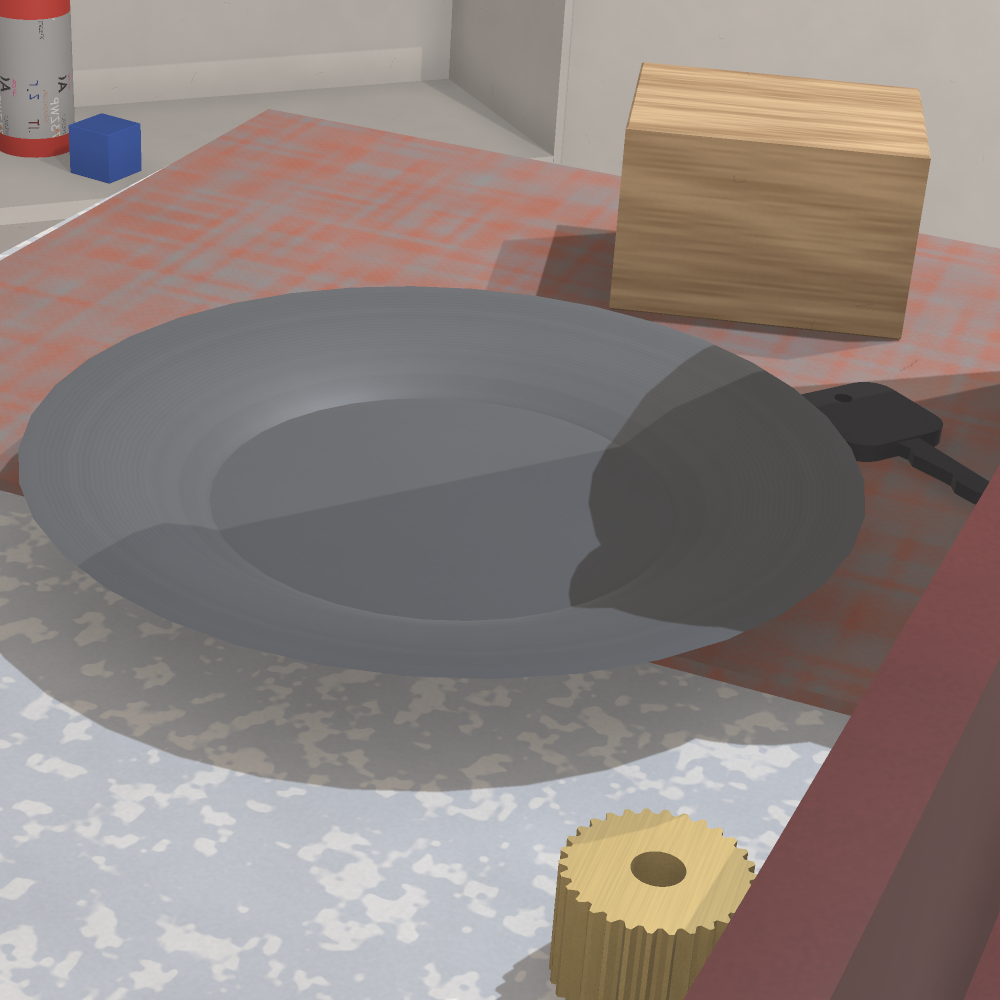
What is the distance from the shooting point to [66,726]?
1.067 ft

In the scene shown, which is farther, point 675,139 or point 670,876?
point 675,139

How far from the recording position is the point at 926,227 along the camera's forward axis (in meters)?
1.552

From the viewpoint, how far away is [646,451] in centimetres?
40.5

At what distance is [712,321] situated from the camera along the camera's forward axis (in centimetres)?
47.7

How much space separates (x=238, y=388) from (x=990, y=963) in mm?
194

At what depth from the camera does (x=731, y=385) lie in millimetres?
415

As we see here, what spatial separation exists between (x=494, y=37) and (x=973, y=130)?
1.413ft

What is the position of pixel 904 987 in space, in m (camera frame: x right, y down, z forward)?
(0.041, 0.049, 0.209)

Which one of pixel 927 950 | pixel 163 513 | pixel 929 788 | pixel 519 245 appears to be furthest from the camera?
pixel 519 245

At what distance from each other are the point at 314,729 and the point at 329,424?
9.5cm

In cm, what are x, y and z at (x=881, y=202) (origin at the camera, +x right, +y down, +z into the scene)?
(8.4, -6.6, 45.9)

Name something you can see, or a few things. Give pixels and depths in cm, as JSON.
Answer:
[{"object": "plate", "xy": [441, 482], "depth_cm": 39.0}, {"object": "block", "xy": [770, 200], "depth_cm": 46.2}]

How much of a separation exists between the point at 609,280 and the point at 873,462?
101mm

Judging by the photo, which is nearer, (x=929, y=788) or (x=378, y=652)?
(x=929, y=788)

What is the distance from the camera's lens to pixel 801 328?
0.475m

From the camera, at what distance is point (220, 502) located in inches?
14.90

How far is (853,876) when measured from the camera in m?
0.179
